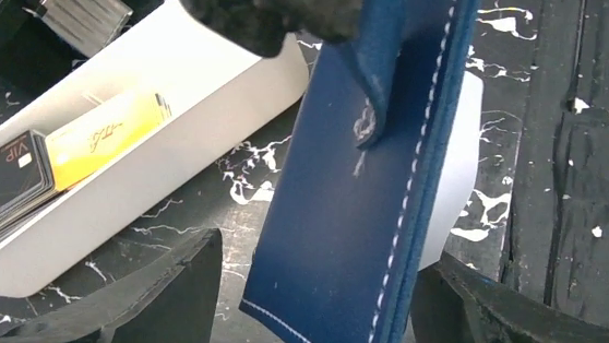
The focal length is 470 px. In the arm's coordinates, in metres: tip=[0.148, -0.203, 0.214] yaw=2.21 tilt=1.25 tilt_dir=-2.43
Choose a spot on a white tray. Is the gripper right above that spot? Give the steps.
White tray: at (227, 89)
Going straight down, the gripper lands at: (376, 311)
Gap right in the image ≈ -0.092 m
Gap up in the image ≈ 0.149 m
Image right, in the arm's axes = (cos(yaw), sin(yaw)) = (cos(2.21), sin(2.21)) = (-0.597, 0.803)
Image up, in the arm's axes = (-sin(yaw), cos(yaw)) = (-0.803, -0.597)
Move = gap right · image right + gap up · image up = -0.092 · (-0.597, 0.803) + 0.149 · (-0.803, -0.597) = (-0.065, -0.163) m
New position = tip + move = (0.148, -0.203) + (-0.065, -0.163) = (0.083, -0.366) m
Distance to move = √((-0.065)² + (-0.163)²) = 0.175 m
Lined up (within 0.02 m)? 0.175 ≥ 0.02, so no
